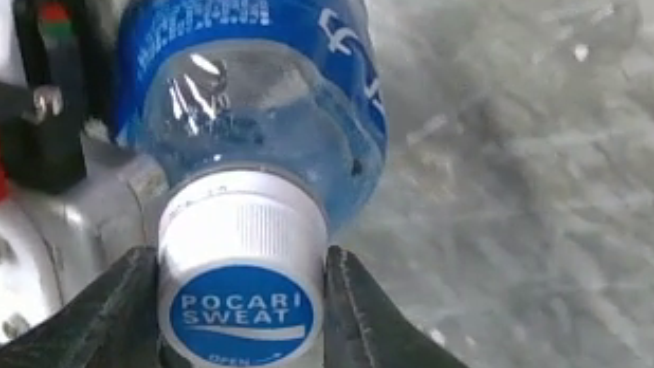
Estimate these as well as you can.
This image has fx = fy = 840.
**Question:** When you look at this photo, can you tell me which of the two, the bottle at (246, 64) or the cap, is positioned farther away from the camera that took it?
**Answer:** bottle

